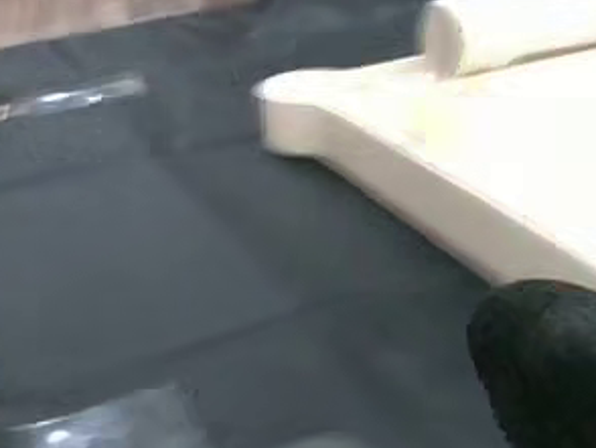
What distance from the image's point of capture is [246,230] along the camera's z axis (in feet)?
1.258

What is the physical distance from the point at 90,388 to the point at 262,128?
0.747 feet

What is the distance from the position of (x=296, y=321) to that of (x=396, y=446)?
7.7 centimetres

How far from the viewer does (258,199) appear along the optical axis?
41.0 cm

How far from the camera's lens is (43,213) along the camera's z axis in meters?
0.416

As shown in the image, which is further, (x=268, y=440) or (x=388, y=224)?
(x=388, y=224)

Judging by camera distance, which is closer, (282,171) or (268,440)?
(268,440)

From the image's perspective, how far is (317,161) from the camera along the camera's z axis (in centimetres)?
44.9

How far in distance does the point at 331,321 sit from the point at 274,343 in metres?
0.025

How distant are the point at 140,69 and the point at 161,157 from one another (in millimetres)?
192

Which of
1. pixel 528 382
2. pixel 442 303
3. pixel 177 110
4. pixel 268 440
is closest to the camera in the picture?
pixel 528 382

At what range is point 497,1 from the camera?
19.33 inches

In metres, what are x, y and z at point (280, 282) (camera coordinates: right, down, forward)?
(-0.008, 0.025, 0.343)

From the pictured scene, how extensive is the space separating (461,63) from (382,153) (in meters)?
0.103

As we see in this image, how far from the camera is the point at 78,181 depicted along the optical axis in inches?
17.69

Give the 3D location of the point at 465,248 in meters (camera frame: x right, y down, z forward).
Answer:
(0.069, 0.011, 0.363)

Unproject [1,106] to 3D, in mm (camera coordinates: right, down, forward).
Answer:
(-218, -86, 582)

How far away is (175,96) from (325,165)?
17.2cm

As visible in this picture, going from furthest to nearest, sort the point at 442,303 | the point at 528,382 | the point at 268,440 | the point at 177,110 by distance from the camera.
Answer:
1. the point at 177,110
2. the point at 442,303
3. the point at 268,440
4. the point at 528,382

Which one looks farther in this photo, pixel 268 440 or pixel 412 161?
pixel 412 161

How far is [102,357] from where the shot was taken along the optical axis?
302 millimetres

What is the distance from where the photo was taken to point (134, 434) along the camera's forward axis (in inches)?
10.33

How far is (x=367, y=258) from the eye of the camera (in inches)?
14.02
